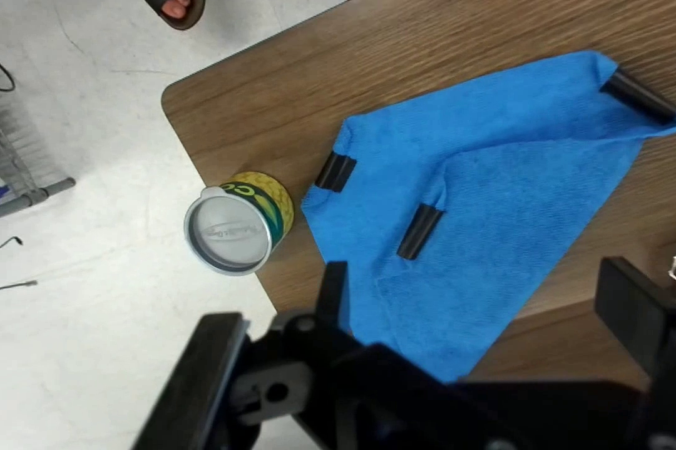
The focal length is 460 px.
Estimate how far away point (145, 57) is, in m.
1.007
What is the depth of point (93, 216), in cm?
116.6
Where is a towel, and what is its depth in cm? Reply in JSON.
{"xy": [507, 149], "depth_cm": 32.2}
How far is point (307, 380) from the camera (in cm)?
11.4
